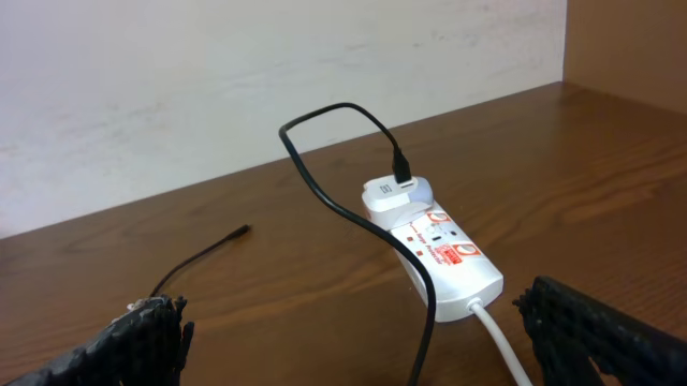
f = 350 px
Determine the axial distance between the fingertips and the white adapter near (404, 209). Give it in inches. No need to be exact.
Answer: Around 9 in forward.
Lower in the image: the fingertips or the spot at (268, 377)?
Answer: The spot at (268, 377) is lower in the image.
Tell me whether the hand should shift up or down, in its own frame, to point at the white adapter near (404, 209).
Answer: It's down in the gripper's frame.
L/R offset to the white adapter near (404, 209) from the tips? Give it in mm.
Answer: Just about 61 mm to the right.
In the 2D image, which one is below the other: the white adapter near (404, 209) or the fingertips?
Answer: The fingertips appear below the white adapter near (404, 209) in the 2D image.
